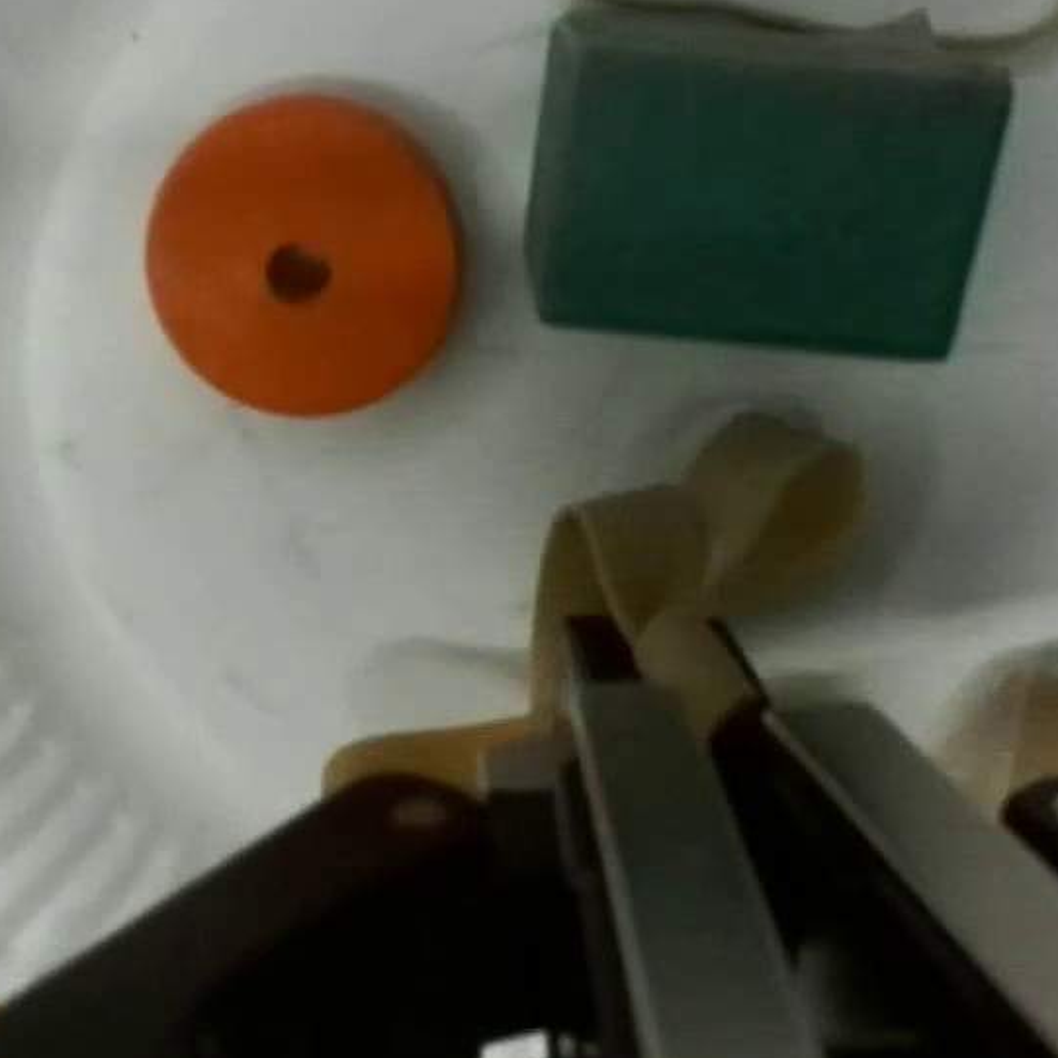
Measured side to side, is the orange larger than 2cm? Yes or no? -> Yes.
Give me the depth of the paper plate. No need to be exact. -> ~19cm.
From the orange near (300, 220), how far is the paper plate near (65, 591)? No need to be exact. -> ~6cm.
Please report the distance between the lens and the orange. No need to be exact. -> ~17cm.
